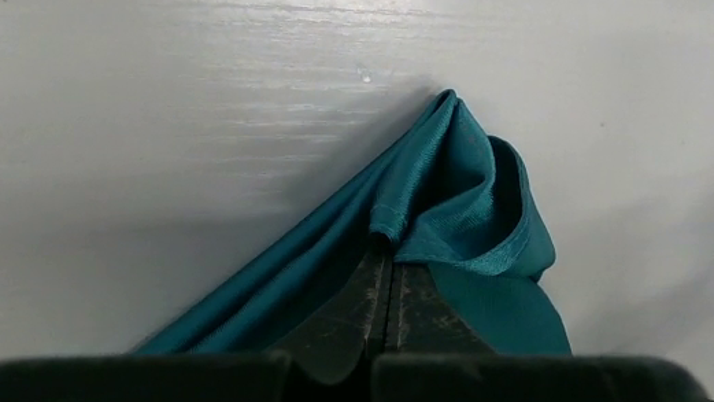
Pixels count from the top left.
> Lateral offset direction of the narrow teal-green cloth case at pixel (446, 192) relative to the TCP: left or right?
right
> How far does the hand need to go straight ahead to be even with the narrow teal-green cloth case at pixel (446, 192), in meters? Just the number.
0.022
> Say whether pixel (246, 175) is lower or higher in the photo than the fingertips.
higher
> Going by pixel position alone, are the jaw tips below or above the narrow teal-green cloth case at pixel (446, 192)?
below
